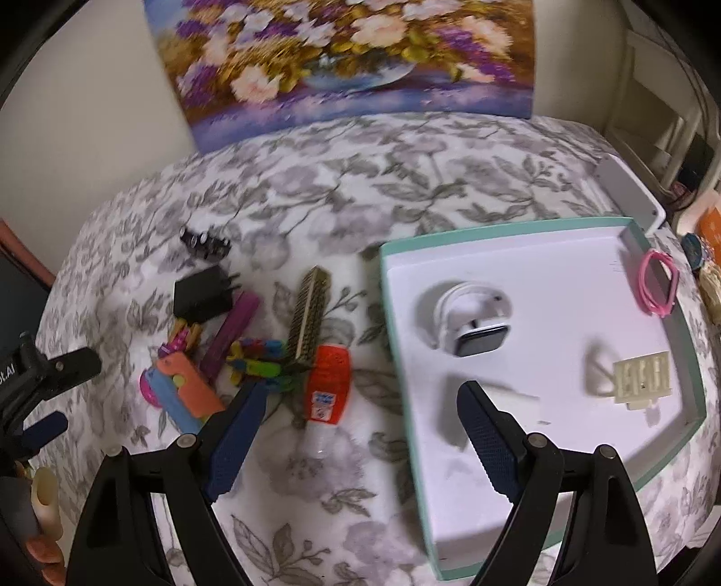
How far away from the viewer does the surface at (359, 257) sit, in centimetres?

23.1 centimetres.

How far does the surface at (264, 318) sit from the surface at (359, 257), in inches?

3.7 inches.

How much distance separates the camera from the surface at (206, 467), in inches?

2.4 inches.

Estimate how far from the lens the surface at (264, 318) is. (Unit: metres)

0.220 metres.

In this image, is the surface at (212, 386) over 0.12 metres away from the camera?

Yes.

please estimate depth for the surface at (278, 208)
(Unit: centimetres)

27.2 centimetres.

